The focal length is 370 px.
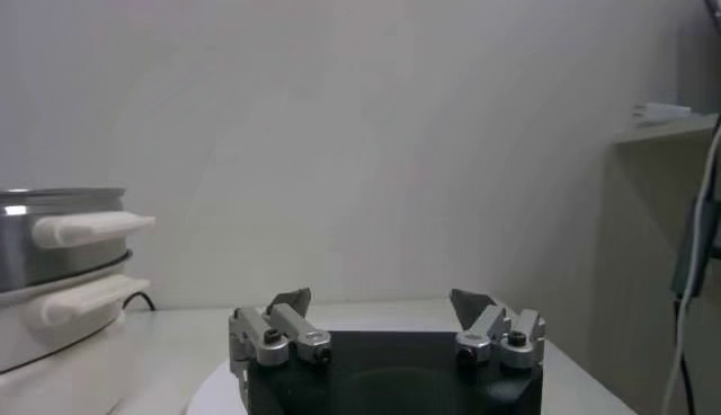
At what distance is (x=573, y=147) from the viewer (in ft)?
2.288

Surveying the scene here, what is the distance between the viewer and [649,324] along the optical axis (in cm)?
74.3

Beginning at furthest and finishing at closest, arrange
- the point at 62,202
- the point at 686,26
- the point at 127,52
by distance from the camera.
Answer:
the point at 686,26 → the point at 127,52 → the point at 62,202

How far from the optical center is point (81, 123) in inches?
25.46

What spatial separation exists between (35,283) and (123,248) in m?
0.105

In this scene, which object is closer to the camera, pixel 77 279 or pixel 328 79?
pixel 77 279

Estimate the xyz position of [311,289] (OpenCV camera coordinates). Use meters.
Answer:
(-0.098, 0.148, 0.682)

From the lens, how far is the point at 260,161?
65.9 cm

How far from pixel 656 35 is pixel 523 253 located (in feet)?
1.562

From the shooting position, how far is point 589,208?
712 millimetres

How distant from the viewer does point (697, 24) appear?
690mm

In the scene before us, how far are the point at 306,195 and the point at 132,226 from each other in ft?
1.155

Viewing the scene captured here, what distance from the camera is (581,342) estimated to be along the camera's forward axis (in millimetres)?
735

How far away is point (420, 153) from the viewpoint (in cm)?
67.6

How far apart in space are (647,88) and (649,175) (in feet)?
0.543

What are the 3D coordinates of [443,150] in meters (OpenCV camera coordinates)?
(0.145, -0.108, 0.679)

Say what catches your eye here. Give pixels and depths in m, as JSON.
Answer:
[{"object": "steamer", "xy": [56, 271], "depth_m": 0.298}]

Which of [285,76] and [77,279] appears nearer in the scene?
[77,279]
